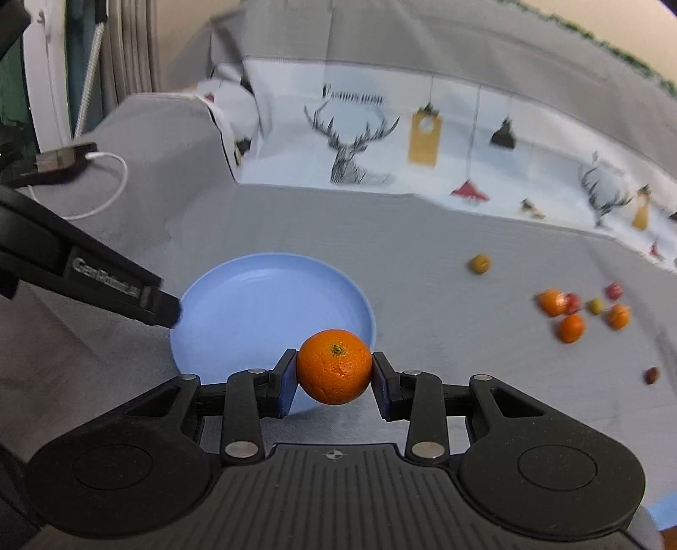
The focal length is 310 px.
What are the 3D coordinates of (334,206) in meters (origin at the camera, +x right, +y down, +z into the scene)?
(-0.003, -0.124, 0.500)

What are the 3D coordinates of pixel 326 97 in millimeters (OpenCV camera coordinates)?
(-19, -372, 557)

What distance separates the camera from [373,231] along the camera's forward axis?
457mm

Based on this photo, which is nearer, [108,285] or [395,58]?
[108,285]

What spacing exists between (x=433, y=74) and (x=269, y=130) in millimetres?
349

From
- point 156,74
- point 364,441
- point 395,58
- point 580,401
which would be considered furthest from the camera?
point 156,74

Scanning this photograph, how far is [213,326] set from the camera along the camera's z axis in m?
0.302

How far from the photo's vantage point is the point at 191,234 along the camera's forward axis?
40.1 cm

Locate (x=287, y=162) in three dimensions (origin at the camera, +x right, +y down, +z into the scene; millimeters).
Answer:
(-94, -236, 581)

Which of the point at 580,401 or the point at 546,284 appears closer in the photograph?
the point at 580,401

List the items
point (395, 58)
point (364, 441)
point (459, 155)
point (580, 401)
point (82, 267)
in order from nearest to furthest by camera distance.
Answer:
point (82, 267)
point (364, 441)
point (580, 401)
point (395, 58)
point (459, 155)

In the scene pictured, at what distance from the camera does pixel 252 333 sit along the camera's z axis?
1.000ft

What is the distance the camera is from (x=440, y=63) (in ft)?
1.606

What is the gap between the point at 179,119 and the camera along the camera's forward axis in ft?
1.267

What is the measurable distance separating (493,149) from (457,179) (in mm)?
110

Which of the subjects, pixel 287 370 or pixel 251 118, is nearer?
pixel 287 370

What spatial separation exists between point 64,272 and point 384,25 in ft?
2.203

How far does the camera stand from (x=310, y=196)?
0.519 meters

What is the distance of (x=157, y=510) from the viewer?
0.036 meters

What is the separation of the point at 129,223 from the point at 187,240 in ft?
0.319

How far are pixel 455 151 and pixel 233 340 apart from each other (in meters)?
0.550

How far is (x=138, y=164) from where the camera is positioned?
1.017 ft

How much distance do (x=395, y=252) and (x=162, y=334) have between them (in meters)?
0.308
